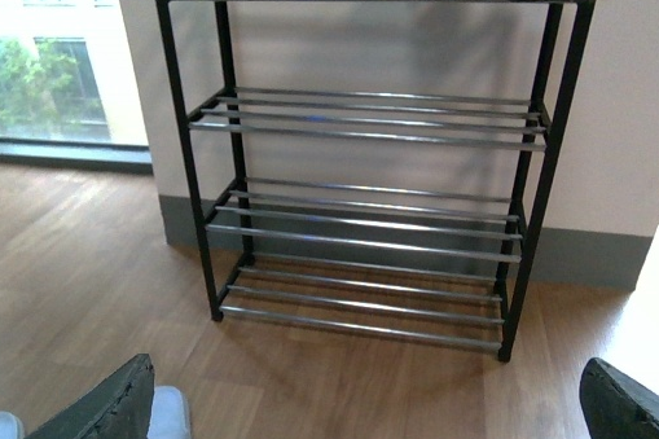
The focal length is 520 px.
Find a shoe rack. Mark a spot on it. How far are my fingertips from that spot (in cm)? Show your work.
Where the fingertips would meet: at (365, 372), depth ≈ 10.0 cm
Shoe rack: at (323, 288), depth ≈ 99.1 cm
Ahead = object depth − fingertip depth = 99.1 − 10.0 = 89.1 cm
Right of the fingertips ≈ -1.3 cm
Down from the fingertips ≈ 3.9 cm
Straight-line distance = √(ahead² + right² + down²) = √(89.1² + (-1.3)² + 3.9²) = 89.2 cm
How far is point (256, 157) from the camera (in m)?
0.984
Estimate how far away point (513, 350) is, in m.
0.842
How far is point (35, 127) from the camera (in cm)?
157.5
